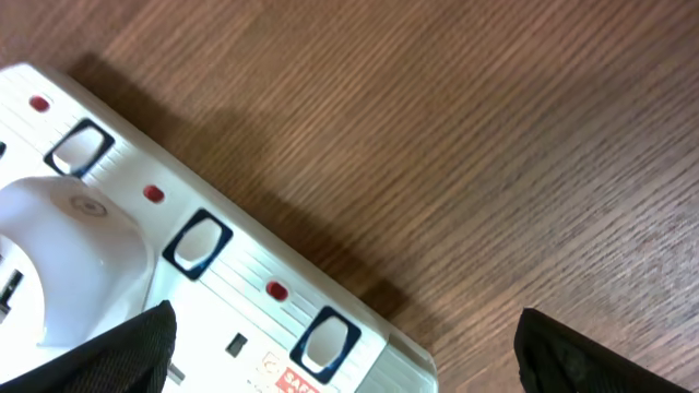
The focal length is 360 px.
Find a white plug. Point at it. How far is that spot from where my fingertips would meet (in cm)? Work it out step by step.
Where the fingertips would meet: at (345, 325), depth ≈ 9.5 cm
White plug: at (66, 251), depth ≈ 8.9 cm
Ahead = object depth − fingertip depth = 8.9 − 9.5 = -0.6 cm
Right of the fingertips ≈ -7.1 cm
Down from the fingertips ≈ -2.1 cm
Distance = √(ahead² + right² + down²) = √((-0.6)² + (-7.1)² + (-2.1)²) = 7.4 cm
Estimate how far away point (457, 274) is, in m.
0.129
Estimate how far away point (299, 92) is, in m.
0.134
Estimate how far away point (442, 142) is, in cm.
12.8
